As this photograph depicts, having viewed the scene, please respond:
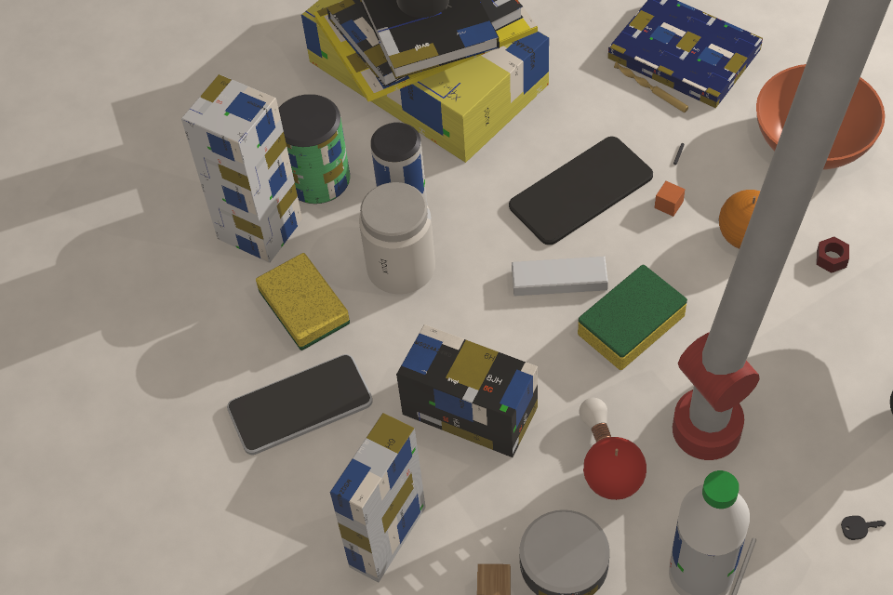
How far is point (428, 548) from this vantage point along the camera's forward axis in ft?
4.757

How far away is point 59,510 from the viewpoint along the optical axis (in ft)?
4.896

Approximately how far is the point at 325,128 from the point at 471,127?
0.172 metres

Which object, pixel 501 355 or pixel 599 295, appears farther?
pixel 599 295

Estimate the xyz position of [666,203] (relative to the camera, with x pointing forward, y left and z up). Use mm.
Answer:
(1643, -242, 104)

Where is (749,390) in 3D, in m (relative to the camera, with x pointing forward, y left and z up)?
(1.404, -0.285, -0.087)

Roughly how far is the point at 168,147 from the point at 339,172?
0.226 meters

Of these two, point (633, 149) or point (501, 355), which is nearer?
point (501, 355)

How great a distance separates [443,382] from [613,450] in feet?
0.581

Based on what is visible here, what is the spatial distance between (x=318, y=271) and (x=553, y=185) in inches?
11.18

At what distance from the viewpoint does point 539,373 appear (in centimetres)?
155.3

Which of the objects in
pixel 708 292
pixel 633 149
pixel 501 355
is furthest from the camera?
pixel 633 149

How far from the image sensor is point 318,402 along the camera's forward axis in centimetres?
153.7

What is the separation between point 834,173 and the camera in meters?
1.678

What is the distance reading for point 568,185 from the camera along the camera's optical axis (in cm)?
167.6

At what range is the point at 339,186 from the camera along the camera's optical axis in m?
1.678

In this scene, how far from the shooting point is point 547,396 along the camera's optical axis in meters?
1.537
